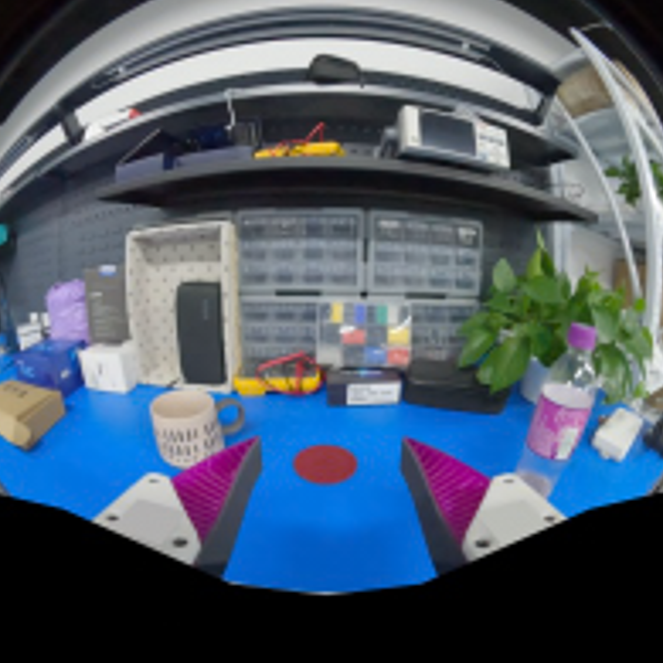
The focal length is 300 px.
In this image, the depth of the white woven cup seen at (185, 430) is roughly 324 mm.
The camera sees the white arch-shaped box seen at (178, 304) at a depth of 543 mm.
Subtracting the depth of the point at (331, 440) from that of the point at (328, 273) gives 179 mm.
In this image, the depth of the blue table seen at (328, 532) is roughly 268 mm.
